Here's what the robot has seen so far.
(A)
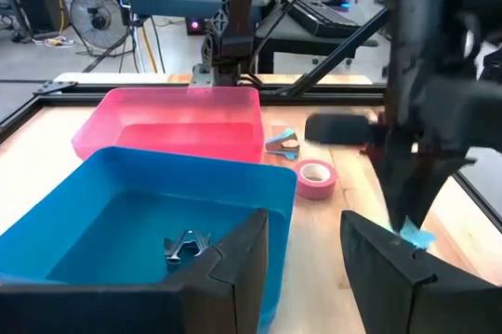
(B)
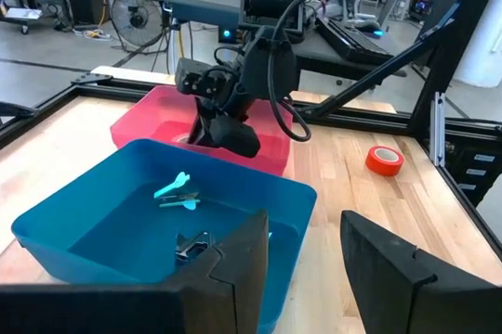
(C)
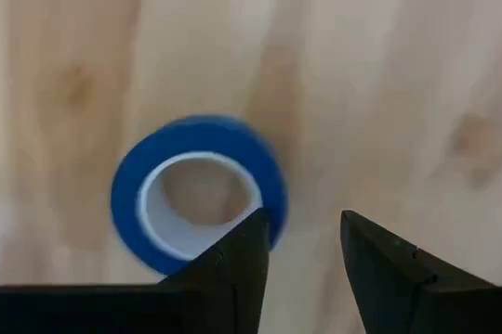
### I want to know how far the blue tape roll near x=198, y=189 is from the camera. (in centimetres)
Roughly 13.6cm

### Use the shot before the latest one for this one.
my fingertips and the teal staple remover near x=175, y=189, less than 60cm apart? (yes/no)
Yes

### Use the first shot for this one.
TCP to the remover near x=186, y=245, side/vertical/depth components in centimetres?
11.0cm left, then 13.4cm down, then 18.2cm forward

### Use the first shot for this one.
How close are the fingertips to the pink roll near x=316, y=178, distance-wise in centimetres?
Roughly 34.6cm

